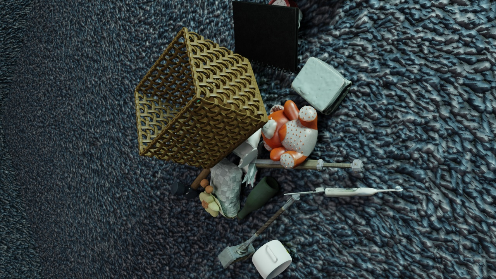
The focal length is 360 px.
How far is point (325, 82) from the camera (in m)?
0.84
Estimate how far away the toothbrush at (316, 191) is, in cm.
83.0
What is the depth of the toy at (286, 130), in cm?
91.4
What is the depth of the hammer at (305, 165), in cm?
91.2
